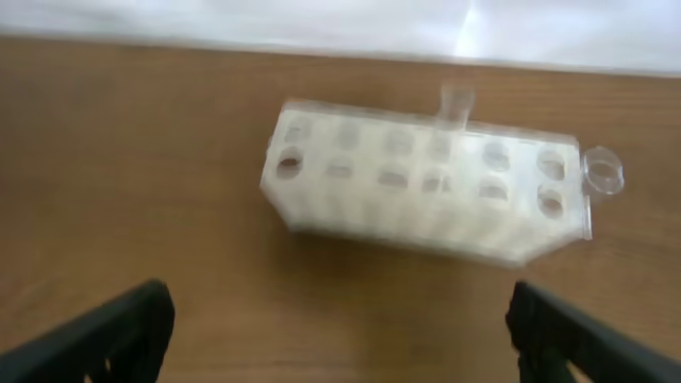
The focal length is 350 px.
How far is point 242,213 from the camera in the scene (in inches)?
11.73

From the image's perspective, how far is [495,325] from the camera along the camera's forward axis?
0.250 m

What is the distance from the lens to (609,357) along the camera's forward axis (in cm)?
6.0

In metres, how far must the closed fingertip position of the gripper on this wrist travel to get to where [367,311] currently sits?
0.173

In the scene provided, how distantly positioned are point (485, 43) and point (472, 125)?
7.9 centimetres

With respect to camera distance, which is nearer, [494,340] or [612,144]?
[494,340]

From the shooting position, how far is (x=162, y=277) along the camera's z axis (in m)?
0.281

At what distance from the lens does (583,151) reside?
29.7 centimetres

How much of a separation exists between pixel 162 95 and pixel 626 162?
1.431 feet

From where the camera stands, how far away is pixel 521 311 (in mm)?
87

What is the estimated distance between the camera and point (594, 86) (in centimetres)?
32.1

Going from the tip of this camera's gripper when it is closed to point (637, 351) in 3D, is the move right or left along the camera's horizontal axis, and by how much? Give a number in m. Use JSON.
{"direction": "right", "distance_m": 0.051}

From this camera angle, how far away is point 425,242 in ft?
0.899

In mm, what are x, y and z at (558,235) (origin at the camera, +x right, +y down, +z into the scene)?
(125, 23, 199)

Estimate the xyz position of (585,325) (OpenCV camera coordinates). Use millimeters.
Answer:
(49, 26, 69)

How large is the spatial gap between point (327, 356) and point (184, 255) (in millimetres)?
142

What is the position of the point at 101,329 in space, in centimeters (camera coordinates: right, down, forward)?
(-5.0, 2.8, 7.1)

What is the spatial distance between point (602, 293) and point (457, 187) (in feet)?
0.519

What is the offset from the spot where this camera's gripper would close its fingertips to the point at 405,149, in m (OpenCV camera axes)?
(0.038, -0.056, 0.110)

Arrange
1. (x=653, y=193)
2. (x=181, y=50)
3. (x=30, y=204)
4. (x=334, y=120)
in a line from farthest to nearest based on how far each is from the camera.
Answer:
(x=181, y=50) > (x=30, y=204) > (x=653, y=193) > (x=334, y=120)

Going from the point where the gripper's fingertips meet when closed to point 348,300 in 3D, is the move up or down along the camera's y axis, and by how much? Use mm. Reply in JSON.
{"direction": "down", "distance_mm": 51}

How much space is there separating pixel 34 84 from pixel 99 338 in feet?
1.463

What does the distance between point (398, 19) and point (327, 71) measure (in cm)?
8.3

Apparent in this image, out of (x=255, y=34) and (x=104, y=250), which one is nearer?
(x=104, y=250)

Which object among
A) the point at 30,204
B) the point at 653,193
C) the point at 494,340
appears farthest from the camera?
the point at 30,204

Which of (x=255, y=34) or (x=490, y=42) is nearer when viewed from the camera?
(x=490, y=42)

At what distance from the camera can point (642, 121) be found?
30.3cm
